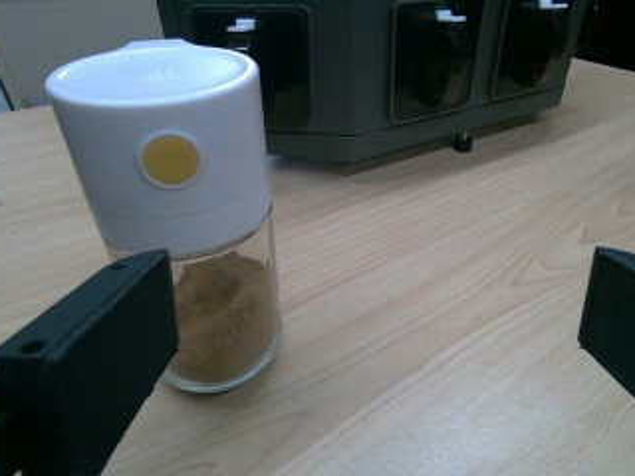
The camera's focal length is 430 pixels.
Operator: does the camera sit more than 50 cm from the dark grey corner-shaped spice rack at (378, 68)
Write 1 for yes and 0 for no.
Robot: 0
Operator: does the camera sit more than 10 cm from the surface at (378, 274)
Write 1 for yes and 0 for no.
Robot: 1
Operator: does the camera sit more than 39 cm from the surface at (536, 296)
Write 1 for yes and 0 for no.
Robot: 0
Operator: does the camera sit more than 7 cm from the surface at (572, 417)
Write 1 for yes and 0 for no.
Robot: 1
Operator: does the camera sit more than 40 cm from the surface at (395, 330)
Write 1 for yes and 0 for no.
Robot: 0
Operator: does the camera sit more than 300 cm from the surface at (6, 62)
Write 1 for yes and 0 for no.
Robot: 0
